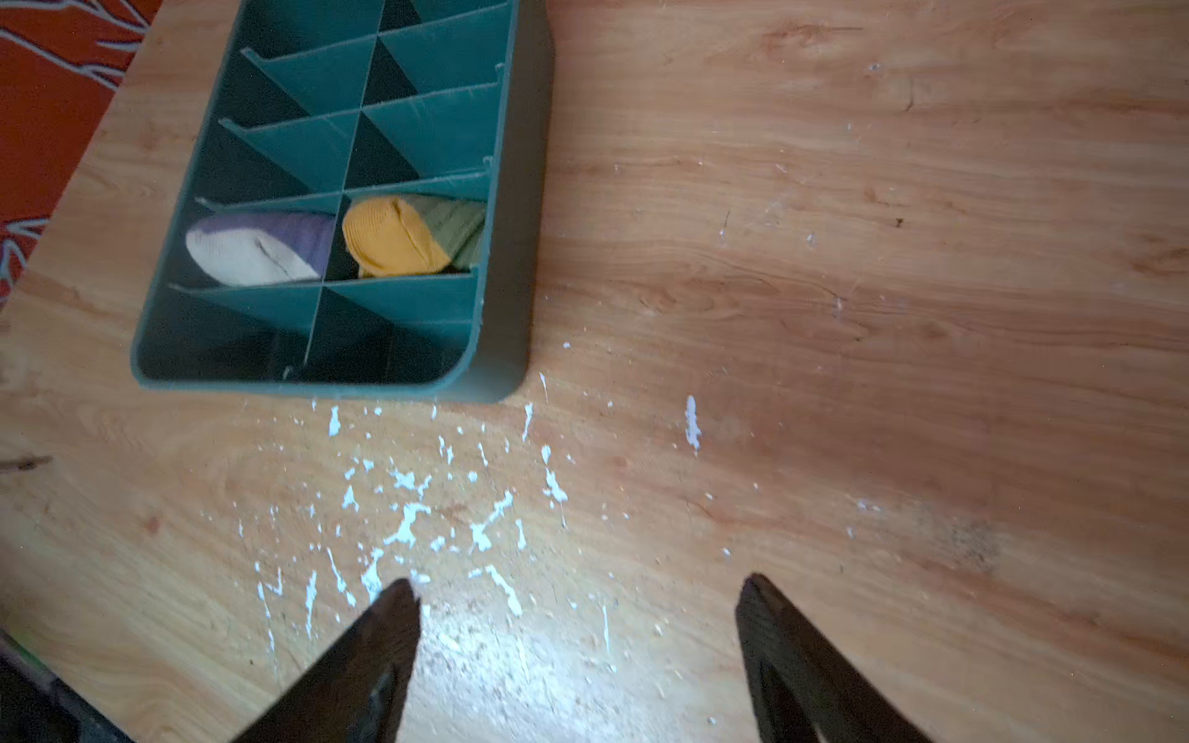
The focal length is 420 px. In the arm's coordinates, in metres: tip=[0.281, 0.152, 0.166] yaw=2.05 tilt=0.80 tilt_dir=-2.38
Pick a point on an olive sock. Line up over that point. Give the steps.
Olive sock: at (412, 237)
Going straight down, the gripper lands at: (649, 535)
Error right in the picture ≈ -0.117 m
Error up in the picture ≈ 0.153 m
Picture right, in the arm's axes = (cos(yaw), sin(yaw)) = (cos(2.05), sin(2.05)) = (-0.461, 0.887)
Picture up, in the arm's axes = (-sin(yaw), cos(yaw)) = (-0.887, -0.461)
Move = error right × picture right + error up × picture up = -0.117 × (-0.461, 0.887) + 0.153 × (-0.887, -0.461) = (-0.082, -0.174) m
New position = tip + move = (0.281, 0.152) + (-0.082, -0.174) = (0.199, -0.022) m
Length of the move = √((-0.082)² + (-0.174)²) = 0.192 m
Lined up already (within 0.02 m)? 0.192 ≥ 0.02, so no
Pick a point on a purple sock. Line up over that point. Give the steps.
Purple sock: at (257, 248)
Going straight down, the gripper lands at: (649, 535)
Error right in the picture ≈ -0.224 m
Error up in the picture ≈ 0.159 m
Picture right, in the arm's axes = (cos(yaw), sin(yaw)) = (cos(2.05), sin(2.05)) = (-0.461, 0.887)
Picture up, in the arm's axes = (-sin(yaw), cos(yaw)) = (-0.887, -0.461)
Move = error right × picture right + error up × picture up = -0.224 × (-0.461, 0.887) + 0.159 × (-0.887, -0.461) = (-0.038, -0.272) m
New position = tip + move = (0.281, 0.152) + (-0.038, -0.272) = (0.243, -0.120) m
Length of the move = √((-0.038)² + (-0.272)²) = 0.275 m
Lined up already (within 0.02 m)? 0.275 ≥ 0.02, so no
